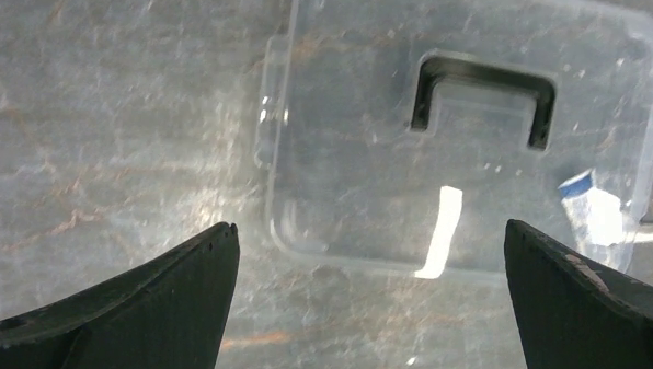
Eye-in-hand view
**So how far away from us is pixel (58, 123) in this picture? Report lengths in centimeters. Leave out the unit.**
26.2

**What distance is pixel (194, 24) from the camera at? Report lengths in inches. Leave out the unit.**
10.1

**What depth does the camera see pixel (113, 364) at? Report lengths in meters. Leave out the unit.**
0.083

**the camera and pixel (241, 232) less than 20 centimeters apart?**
No.

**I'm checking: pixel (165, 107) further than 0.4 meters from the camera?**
No.

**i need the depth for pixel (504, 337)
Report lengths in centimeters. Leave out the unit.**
29.8

